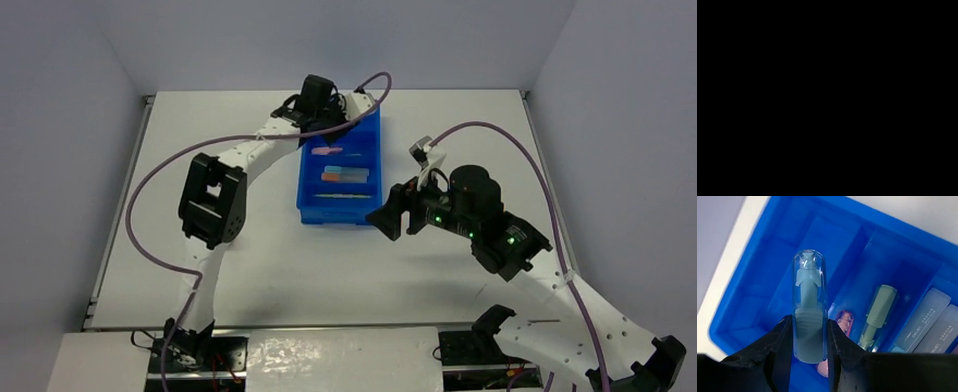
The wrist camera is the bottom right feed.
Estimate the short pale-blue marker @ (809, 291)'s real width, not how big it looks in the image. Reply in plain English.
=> The short pale-blue marker @ (809, 291) is approximately 0.024 m in width.
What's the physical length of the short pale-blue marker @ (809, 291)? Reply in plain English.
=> A ruler laid along the short pale-blue marker @ (809, 291) would read about 0.081 m.
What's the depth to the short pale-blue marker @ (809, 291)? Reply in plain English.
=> By my estimate, the short pale-blue marker @ (809, 291) is 0.135 m from the camera.
